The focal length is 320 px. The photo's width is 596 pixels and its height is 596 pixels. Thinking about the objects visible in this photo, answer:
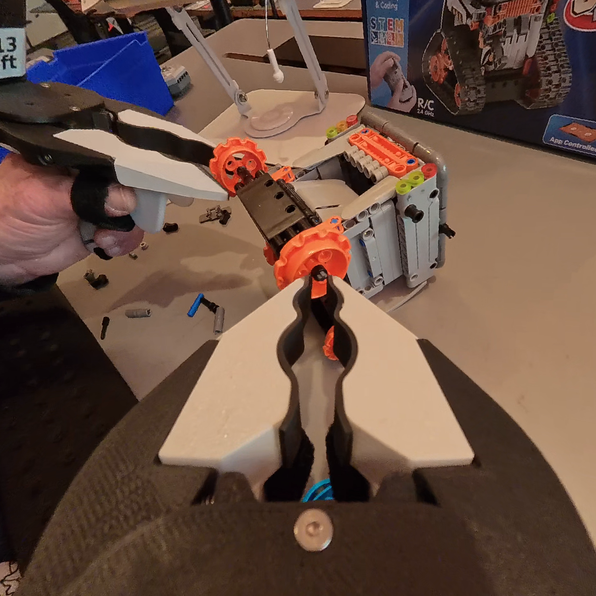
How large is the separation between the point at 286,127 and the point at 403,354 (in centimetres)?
43.4

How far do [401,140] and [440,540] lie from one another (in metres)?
0.195

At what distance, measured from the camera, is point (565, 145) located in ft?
0.925

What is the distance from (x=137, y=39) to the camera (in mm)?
540

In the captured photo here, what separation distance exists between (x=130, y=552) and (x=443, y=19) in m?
0.421

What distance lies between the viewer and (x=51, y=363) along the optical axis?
0.284 m

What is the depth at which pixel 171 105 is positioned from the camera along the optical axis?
602 mm

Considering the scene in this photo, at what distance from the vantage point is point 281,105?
47.2 centimetres

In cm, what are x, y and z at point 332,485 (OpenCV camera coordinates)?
(2.0, 10.9, 18.1)

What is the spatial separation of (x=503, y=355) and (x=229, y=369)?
0.197 m

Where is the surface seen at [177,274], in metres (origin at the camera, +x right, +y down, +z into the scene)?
(-0.122, -0.024, 0.339)

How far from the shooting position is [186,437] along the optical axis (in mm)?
68

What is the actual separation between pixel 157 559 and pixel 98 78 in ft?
1.955

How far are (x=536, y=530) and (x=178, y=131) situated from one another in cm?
27.9

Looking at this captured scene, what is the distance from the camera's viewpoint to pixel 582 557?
4.6 cm

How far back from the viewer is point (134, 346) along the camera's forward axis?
297 millimetres

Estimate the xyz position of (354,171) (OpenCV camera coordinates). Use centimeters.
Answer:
(3.7, -8.1, 20.8)

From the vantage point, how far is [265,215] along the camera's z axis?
182 mm
